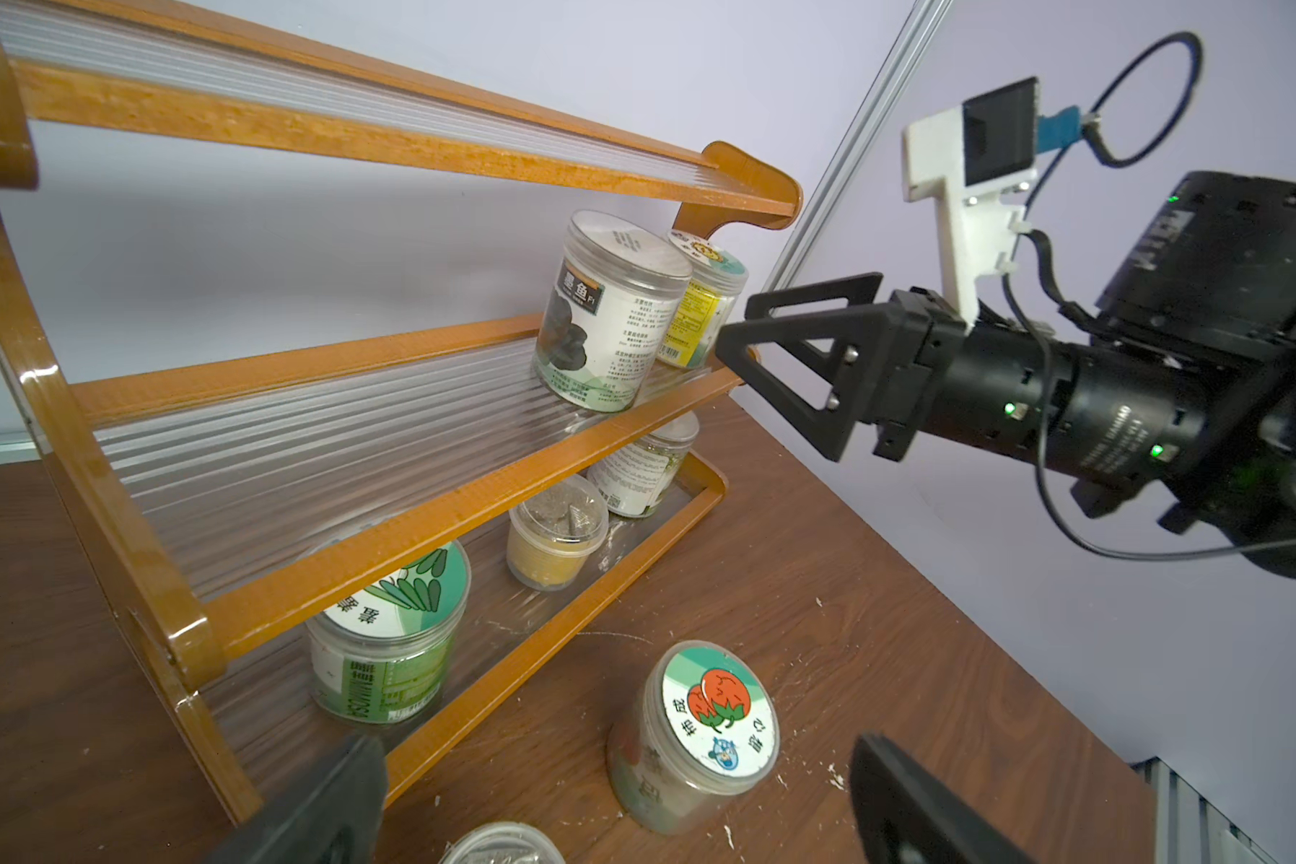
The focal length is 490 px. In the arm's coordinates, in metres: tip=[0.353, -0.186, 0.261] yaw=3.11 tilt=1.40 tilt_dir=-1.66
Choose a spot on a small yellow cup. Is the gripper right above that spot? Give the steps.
Small yellow cup: pixel (553, 544)
Going straight down, the gripper lands: below the image
Error right in the image ≈ 0.015 m
Error up in the image ≈ 0.205 m
Image right, in the arm's axes = (cos(yaw), sin(yaw)) = (cos(3.11), sin(3.11)) = (-1.000, 0.032)
Image up, in the arm's axes = (-sin(yaw), cos(yaw)) = (-0.032, -1.000)
Move = error right × image right + error up × image up = 0.015 × (-1.000, 0.032) + 0.205 × (-0.032, -1.000) = (-0.022, -0.205) m
Goal = tip + move = (0.353, -0.186) + (-0.022, -0.205) = (0.331, -0.391) m
Length of the move = √((-0.022)² + (-0.205)²) = 0.206 m
Lined up (within 0.02 m)? 0.206 ≥ 0.02, so no
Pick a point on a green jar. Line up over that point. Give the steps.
Green jar: pixel (380, 658)
Going straight down, the gripper lands: below the image
Error right in the image ≈ -0.068 m
Error up in the image ≈ 0.095 m
Image right, in the arm's axes = (cos(yaw), sin(yaw)) = (cos(3.11), sin(3.11)) = (-1.000, 0.032)
Image up, in the arm's axes = (-sin(yaw), cos(yaw)) = (-0.032, -1.000)
Move = error right × image right + error up × image up = -0.068 × (-1.000, 0.032) + 0.095 × (-0.032, -1.000) = (0.065, -0.097) m
Goal = tip + move = (0.353, -0.186) + (0.065, -0.097) = (0.418, -0.283) m
Length of the move = √(0.065² + (-0.097)²) = 0.117 m
Lined up already (within 0.02 m)? 0.117 ≥ 0.02, so no
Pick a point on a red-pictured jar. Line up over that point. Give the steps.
Red-pictured jar: pixel (703, 734)
Going straight down, the gripper lands: below the image
Error right in the image ≈ 0.111 m
Error up in the image ≈ 0.088 m
Image right, in the arm's axes = (cos(yaw), sin(yaw)) = (cos(3.11), sin(3.11)) = (-1.000, 0.032)
Image up, in the arm's axes = (-sin(yaw), cos(yaw)) = (-0.032, -1.000)
Move = error right × image right + error up × image up = 0.111 × (-1.000, 0.032) + 0.088 × (-0.032, -1.000) = (-0.114, -0.084) m
Goal = tip + move = (0.353, -0.186) + (-0.114, -0.084) = (0.239, -0.270) m
Length of the move = √((-0.114)² + (-0.084)²) = 0.142 m
Lined up already (within 0.02 m)? 0.142 ≥ 0.02, so no
